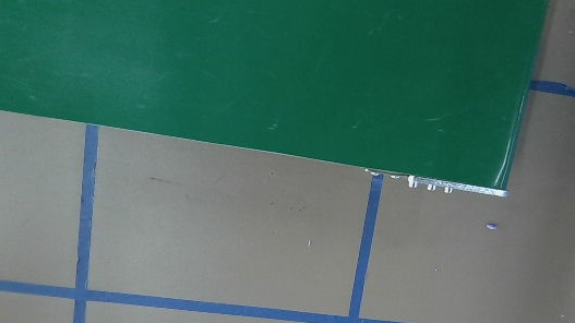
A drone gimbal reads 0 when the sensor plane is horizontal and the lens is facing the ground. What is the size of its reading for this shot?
6°
